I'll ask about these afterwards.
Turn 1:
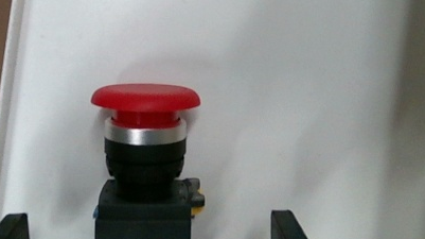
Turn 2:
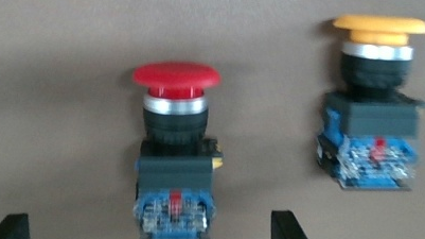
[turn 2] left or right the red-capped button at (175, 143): right
